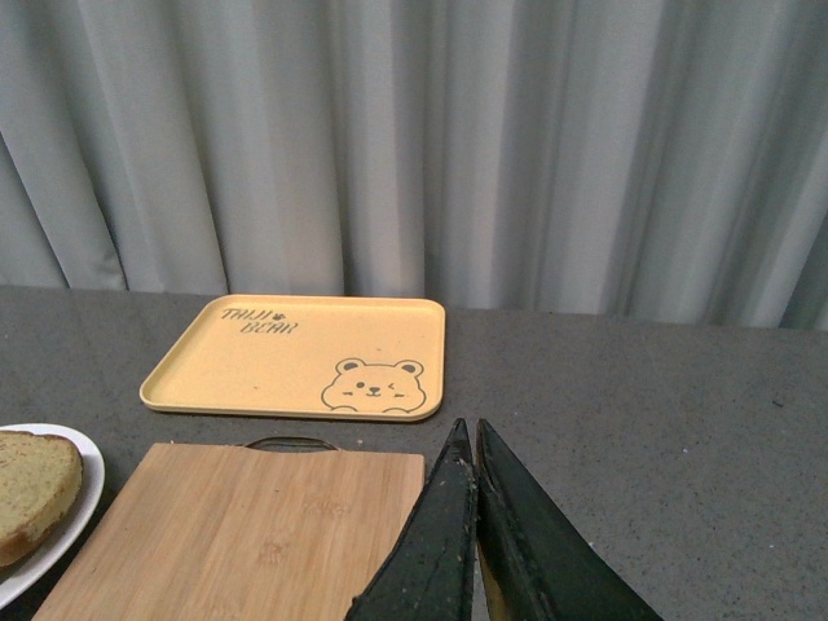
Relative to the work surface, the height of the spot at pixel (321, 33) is 33.0 cm.
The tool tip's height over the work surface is 26.9 cm.
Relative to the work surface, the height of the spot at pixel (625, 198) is 15.8 cm.
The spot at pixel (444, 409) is 0.0 cm above the work surface.
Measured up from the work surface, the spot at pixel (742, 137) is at 23.3 cm.
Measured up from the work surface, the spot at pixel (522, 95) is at 26.9 cm.
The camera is 33.8 cm above the work surface.
